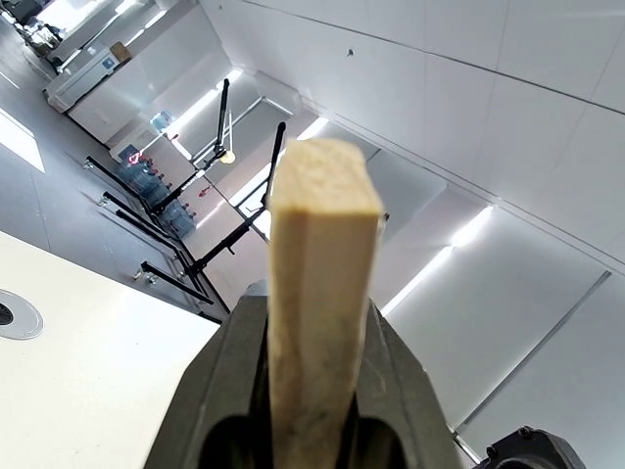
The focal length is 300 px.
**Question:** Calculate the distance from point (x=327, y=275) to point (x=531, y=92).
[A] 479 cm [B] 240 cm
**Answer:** B

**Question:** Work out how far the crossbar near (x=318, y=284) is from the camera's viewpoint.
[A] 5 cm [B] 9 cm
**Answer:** A

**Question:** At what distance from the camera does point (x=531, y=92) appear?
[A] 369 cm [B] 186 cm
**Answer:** B

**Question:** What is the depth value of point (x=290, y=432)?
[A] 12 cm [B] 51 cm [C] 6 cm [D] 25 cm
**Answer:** C

